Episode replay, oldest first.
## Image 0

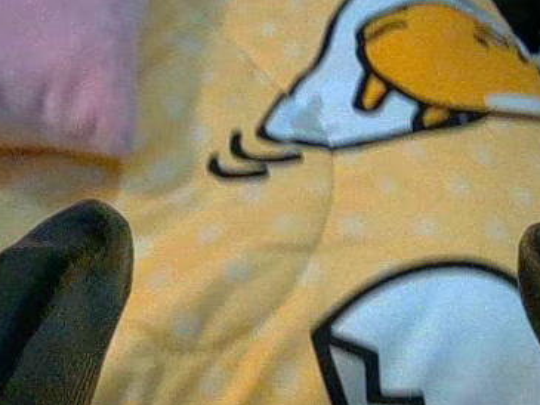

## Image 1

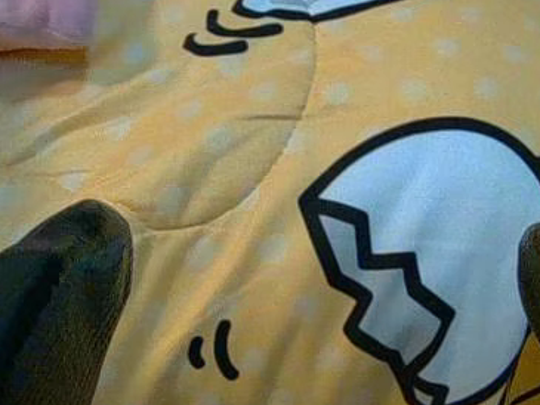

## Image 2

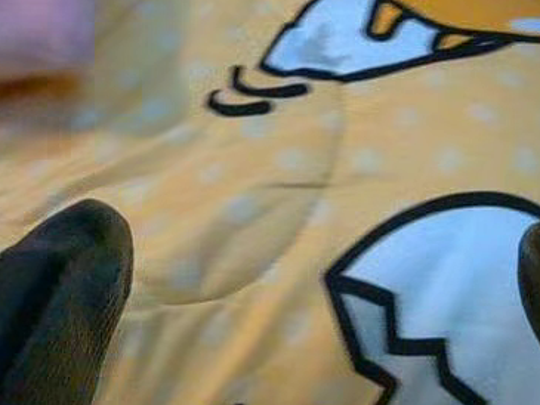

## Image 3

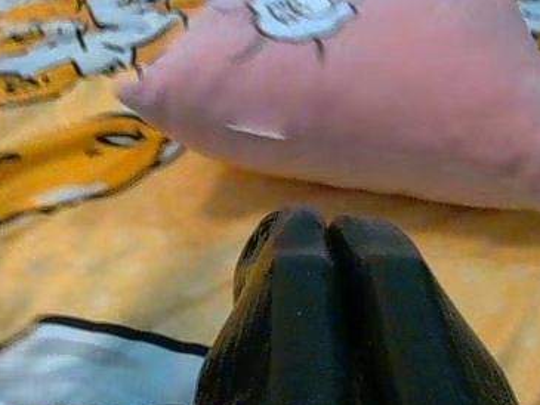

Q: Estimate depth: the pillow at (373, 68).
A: It's 342 millimeters away.
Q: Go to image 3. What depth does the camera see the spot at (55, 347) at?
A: About 328 millimeters from the camera.
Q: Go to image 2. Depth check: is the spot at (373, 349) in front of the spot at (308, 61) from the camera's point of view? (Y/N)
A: Y.
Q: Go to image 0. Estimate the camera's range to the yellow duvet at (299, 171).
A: It's 274 millimeters away.
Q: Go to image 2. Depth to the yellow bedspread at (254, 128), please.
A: Its depth is about 243 millimeters.
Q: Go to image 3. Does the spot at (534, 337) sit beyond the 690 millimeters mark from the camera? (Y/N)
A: N.
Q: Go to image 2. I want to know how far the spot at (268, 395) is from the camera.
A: Roughly 205 millimeters from the viewpoint.
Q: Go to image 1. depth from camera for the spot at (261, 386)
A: Depth: 228 millimeters.
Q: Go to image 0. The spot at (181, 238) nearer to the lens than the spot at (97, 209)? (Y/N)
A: N.
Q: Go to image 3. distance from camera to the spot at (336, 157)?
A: Roughly 349 millimeters.
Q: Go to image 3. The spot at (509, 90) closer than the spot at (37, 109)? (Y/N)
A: Y.
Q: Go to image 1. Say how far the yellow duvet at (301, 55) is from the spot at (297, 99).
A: Straight line: 25 millimeters.
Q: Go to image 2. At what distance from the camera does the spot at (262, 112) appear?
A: Close to 248 millimeters.
